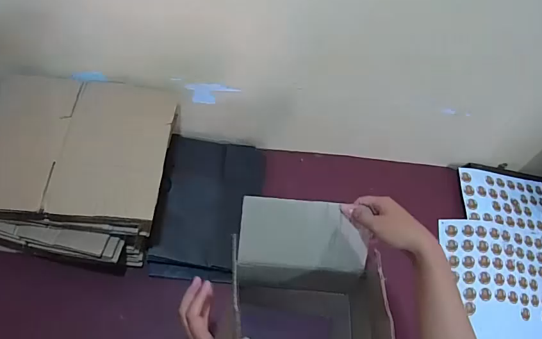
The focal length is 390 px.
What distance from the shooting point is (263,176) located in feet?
2.927

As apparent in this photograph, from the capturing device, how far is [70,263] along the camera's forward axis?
0.675 metres

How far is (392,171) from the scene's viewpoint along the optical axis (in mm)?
946

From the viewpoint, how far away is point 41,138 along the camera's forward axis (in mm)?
650

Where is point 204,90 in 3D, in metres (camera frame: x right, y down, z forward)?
(-0.136, -0.165, 0.799)

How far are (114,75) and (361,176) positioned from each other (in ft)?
1.987

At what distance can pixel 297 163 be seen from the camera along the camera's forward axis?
924 mm

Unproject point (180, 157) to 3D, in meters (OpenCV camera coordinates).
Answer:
(-0.198, -0.026, 0.844)

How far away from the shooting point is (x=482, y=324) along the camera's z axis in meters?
0.706

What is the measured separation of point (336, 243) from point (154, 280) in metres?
0.376

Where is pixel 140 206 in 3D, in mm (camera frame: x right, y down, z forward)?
(-204, 56, 592)

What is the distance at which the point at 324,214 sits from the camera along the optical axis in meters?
0.564

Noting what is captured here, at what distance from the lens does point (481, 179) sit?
3.059 feet

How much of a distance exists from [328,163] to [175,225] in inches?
15.45

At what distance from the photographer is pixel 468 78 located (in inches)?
30.34
